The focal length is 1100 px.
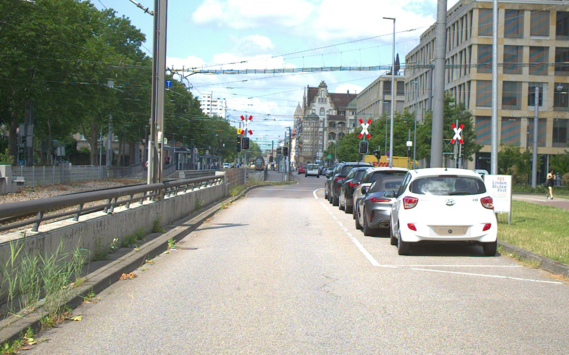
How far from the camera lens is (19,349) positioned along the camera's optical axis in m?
8.94

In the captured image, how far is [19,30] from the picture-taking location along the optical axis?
2862 inches

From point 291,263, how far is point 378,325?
6.68 m

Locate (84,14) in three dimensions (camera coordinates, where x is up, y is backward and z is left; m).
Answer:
(11.26, -75.99, 13.89)

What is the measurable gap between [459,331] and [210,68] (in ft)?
162

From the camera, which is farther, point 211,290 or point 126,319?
point 211,290

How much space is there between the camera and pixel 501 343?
9.59m

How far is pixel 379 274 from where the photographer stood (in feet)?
51.2

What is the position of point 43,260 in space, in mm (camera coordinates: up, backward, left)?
(-798, -10601, 2331)

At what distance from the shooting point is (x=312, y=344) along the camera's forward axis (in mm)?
9499

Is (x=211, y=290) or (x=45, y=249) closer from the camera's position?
(x=45, y=249)

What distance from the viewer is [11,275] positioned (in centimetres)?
993

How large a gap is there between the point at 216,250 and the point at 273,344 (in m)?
10.8

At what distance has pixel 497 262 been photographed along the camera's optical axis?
17889 millimetres

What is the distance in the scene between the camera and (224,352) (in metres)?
9.10

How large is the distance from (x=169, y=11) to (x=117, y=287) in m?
11.6

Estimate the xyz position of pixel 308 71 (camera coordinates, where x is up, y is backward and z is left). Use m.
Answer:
(5.68, -58.71, -1.28)

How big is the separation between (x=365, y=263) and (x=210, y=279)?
3.31 meters

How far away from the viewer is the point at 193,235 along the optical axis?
23.5 m

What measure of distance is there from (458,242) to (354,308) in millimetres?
7230

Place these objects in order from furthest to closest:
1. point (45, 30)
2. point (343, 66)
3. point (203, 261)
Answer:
point (45, 30) > point (343, 66) > point (203, 261)

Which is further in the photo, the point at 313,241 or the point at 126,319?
the point at 313,241

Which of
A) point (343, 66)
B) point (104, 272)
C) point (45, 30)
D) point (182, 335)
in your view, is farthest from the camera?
point (45, 30)
